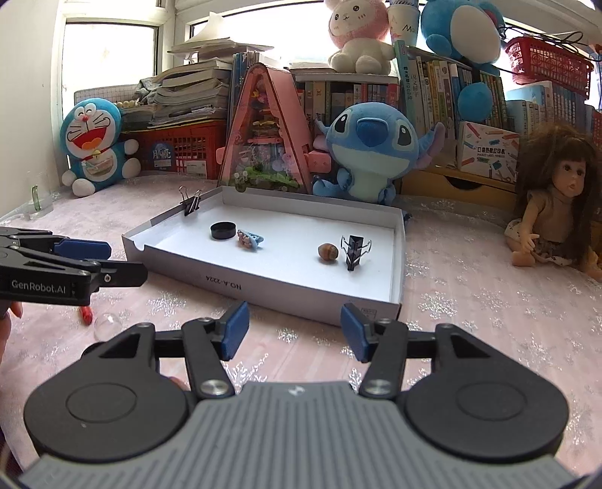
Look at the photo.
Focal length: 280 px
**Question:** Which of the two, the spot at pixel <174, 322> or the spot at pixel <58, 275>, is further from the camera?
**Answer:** I think the spot at pixel <174, 322>.

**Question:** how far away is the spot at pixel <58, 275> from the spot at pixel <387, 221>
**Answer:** About 39.2 cm apart.

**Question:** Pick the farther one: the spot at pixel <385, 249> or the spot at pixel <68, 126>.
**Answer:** The more distant is the spot at pixel <68, 126>.

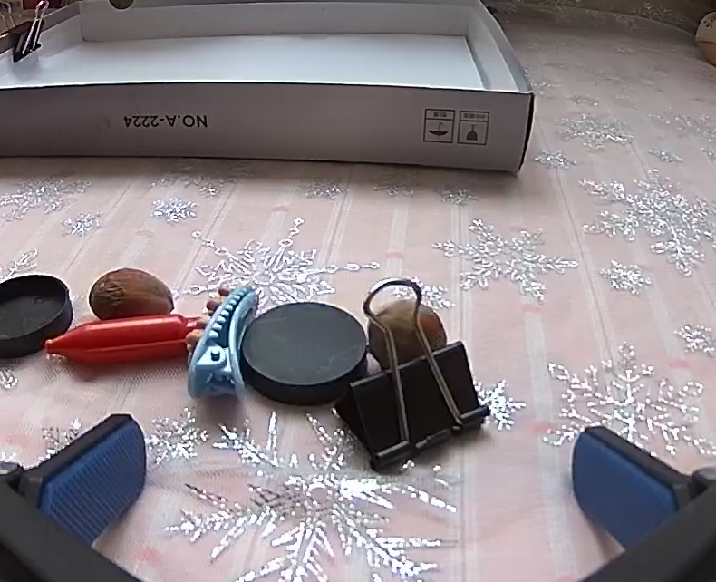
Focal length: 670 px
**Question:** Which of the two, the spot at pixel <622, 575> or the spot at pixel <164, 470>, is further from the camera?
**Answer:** I think the spot at pixel <164, 470>.

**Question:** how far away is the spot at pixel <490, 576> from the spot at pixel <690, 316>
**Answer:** About 11.9 cm apart.

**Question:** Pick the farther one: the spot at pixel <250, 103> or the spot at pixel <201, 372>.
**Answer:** The more distant is the spot at pixel <250, 103>.

